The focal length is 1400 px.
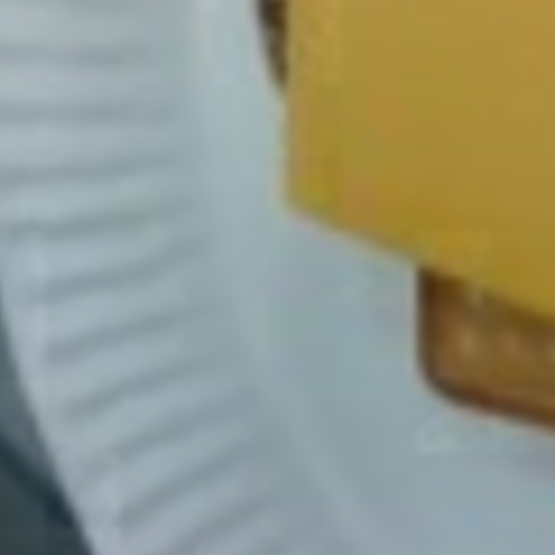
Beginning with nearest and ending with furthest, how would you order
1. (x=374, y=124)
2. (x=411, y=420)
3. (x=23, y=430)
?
(x=374, y=124)
(x=411, y=420)
(x=23, y=430)

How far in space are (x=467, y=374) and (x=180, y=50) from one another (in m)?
0.072

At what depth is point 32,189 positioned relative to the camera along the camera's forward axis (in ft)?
0.702

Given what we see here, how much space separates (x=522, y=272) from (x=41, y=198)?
0.320 feet

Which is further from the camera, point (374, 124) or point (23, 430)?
point (23, 430)

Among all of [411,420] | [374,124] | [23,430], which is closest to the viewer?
[374,124]

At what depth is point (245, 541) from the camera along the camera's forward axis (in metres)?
0.202

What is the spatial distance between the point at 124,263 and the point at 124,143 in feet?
0.057

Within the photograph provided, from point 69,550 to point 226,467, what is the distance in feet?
0.190

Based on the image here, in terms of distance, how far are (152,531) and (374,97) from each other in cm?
8.7

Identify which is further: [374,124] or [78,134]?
[78,134]

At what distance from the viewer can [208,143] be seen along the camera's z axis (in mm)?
204

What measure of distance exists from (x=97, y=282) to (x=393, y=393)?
5.0 cm

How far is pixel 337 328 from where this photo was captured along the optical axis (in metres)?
0.194

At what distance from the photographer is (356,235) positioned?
153mm

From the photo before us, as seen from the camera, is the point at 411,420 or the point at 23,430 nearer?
the point at 411,420

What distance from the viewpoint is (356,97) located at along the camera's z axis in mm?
151

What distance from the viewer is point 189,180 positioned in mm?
206

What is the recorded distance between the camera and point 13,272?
0.218 metres

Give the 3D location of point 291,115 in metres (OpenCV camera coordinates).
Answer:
(0.002, -0.018, 0.158)

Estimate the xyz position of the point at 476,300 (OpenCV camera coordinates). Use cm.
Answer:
(2.2, 0.2, 15.4)

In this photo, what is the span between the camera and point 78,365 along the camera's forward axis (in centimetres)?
21.4

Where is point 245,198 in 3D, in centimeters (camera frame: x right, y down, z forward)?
(-0.4, -1.1, 20.3)
